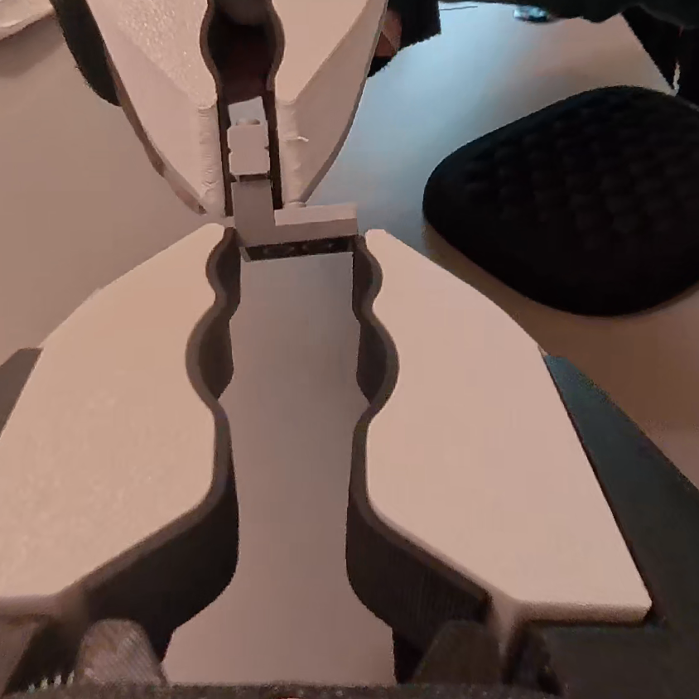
Pick the nearer of pixel [1, 21] and pixel [515, 431]. Answer: Pixel [515, 431].
Pick the nearer of pixel [558, 517] and pixel [7, 45]. Answer: Pixel [558, 517].
Pick the nearer of pixel [257, 170] and pixel [238, 436]. Answer: Pixel [257, 170].
Tell me the distance from the viewpoint to pixel [12, 414]. Answer: 0.080 meters.
